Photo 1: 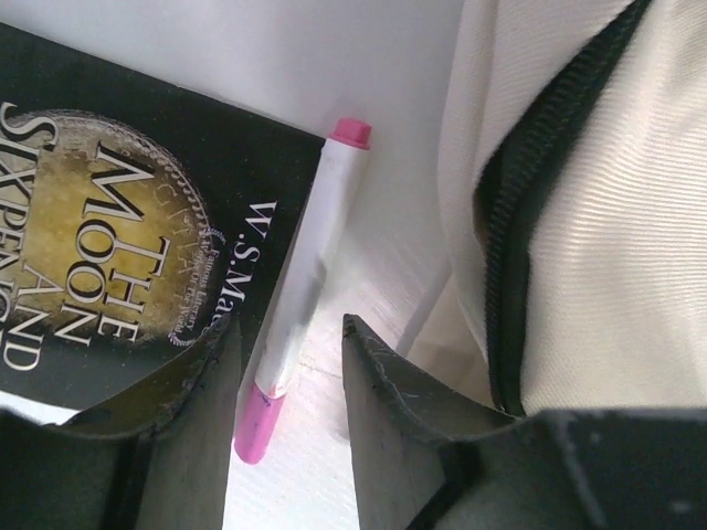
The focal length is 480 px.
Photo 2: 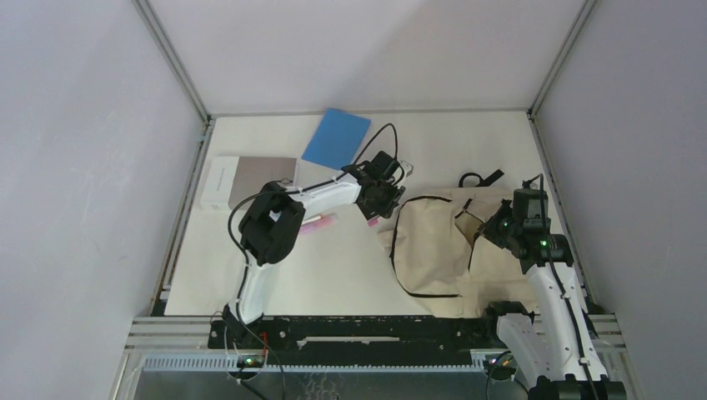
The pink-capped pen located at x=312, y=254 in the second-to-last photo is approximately 1.3cm in width.
